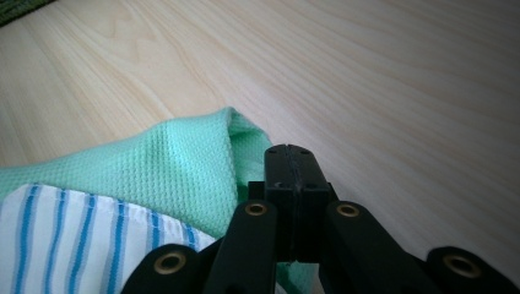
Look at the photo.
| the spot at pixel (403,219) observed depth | 0.12 m |
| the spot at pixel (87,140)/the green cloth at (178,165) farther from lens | the spot at pixel (87,140) |
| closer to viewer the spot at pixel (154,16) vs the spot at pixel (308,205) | the spot at pixel (308,205) |
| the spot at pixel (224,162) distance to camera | 0.10 m |
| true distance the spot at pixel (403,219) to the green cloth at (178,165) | 0.10 m |
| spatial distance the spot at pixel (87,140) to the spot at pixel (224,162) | 0.12 m |
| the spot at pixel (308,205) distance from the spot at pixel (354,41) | 0.15 m |
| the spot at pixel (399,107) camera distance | 0.15 m |
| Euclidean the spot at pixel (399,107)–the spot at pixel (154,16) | 0.20 m |
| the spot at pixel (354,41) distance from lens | 0.18 m |
